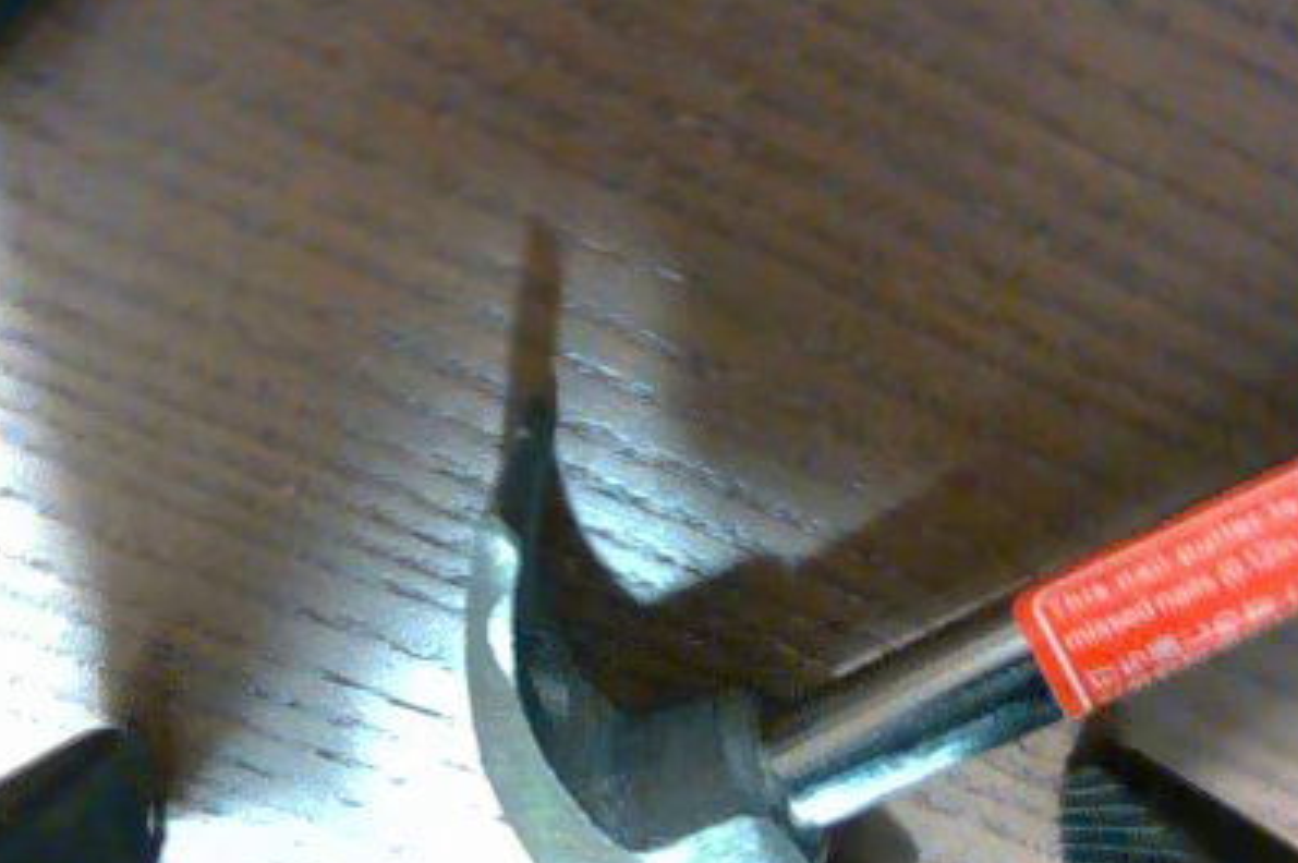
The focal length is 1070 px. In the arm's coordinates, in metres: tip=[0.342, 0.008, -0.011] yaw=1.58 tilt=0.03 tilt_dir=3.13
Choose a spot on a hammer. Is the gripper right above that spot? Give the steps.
Hammer: pixel (678, 802)
Spot straight below the gripper: (605, 799)
Offset right in the image ≈ 0.005 m
Offset up in the image ≈ 0.011 m
Image right, in the arm's axes = (cos(yaw), sin(yaw)) = (cos(1.58), sin(1.58)) = (-0.009, 1.000)
Image up, in the arm's axes = (-sin(yaw), cos(yaw)) = (-1.000, -0.009)
Move = offset right · image right + offset up · image up = 0.005 · (-0.009, 1.000) + 0.011 · (-1.000, -0.009) = (-0.011, 0.005) m
Target = tip + move = (0.342, 0.008) + (-0.011, 0.005) = (0.331, 0.013) m
Length of the move = √((-0.011)² + 0.005²) = 0.012 m
Lined up (within 0.02 m)? 0.012 < 0.02, so yes
